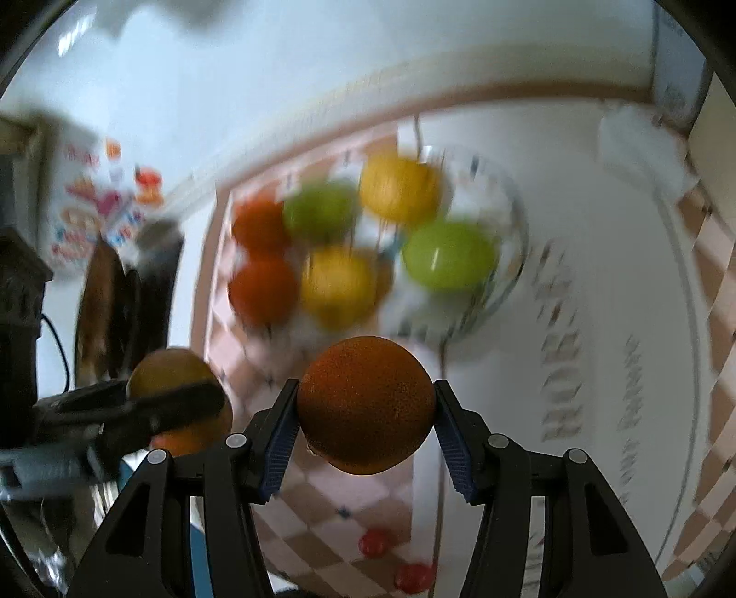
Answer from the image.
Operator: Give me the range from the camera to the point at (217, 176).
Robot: roughly 36.4 cm
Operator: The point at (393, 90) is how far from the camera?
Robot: roughly 24.6 cm
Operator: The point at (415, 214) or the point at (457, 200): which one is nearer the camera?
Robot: the point at (415, 214)
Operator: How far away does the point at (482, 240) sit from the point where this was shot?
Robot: roughly 15.2 cm
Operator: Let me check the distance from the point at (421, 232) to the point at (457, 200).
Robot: roughly 7.1 cm
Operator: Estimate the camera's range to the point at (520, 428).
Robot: roughly 16.3 cm
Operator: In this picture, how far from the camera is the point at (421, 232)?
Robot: roughly 16.6 cm
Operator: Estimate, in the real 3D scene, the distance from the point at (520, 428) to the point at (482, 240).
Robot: roughly 12.8 cm
